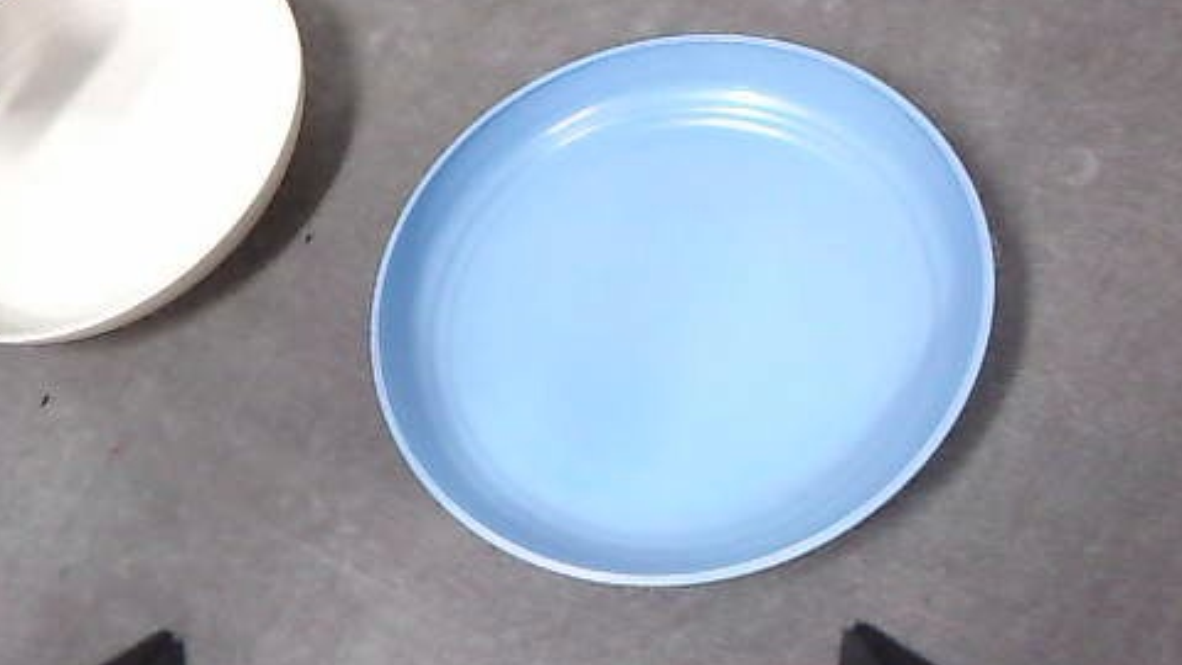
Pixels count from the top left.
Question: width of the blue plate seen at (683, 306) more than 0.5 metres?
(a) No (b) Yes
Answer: (a) No

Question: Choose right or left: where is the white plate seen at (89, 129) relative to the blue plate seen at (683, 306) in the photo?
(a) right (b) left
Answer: (b) left

